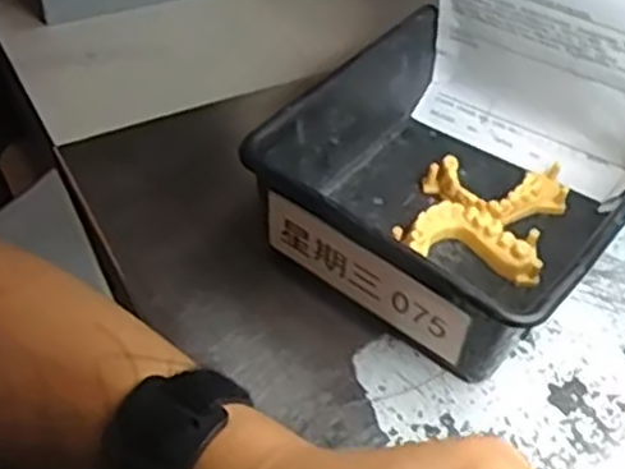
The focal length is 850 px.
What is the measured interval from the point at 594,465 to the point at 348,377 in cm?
11.5

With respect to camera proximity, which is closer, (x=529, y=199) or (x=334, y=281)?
(x=334, y=281)

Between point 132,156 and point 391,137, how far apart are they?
0.507 ft

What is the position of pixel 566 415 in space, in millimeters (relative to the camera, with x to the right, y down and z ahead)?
(117, 83, 392)

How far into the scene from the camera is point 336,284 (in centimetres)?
41.3

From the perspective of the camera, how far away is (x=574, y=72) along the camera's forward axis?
46.3cm

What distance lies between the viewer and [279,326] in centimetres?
41.1

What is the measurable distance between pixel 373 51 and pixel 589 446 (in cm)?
22.8

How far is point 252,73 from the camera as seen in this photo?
1.769 ft

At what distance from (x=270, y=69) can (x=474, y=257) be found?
0.622 ft

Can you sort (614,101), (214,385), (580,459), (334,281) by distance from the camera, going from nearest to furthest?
(214,385)
(580,459)
(334,281)
(614,101)

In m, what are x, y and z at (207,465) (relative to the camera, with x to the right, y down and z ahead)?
(-0.035, 0.078, 0.287)

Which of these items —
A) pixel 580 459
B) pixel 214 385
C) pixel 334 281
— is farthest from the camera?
pixel 334 281

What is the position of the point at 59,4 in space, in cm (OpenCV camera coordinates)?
(-16.5, -15.0, 55.6)

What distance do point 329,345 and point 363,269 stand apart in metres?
0.041

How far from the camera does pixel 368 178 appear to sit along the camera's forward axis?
0.489 metres

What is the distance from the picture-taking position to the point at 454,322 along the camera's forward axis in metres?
0.379

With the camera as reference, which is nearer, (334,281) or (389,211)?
(334,281)

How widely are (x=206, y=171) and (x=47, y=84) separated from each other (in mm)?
162

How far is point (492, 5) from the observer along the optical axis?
0.472 meters

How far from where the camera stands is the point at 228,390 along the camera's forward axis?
0.314 m

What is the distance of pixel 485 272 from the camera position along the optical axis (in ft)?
1.456

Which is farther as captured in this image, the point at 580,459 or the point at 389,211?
the point at 389,211
